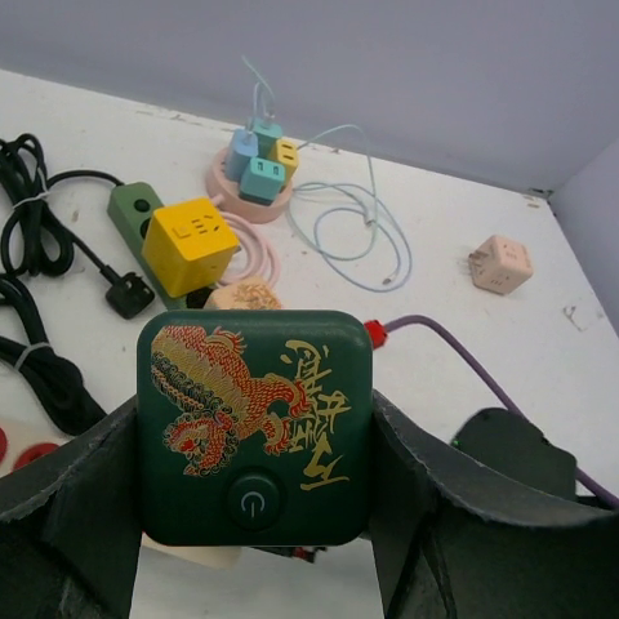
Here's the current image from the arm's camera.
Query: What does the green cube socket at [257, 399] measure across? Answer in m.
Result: 0.053 m
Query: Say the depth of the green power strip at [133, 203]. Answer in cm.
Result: 50.1 cm
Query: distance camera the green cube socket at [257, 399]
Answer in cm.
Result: 11.3 cm
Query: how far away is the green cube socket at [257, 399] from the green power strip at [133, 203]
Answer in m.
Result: 0.435 m
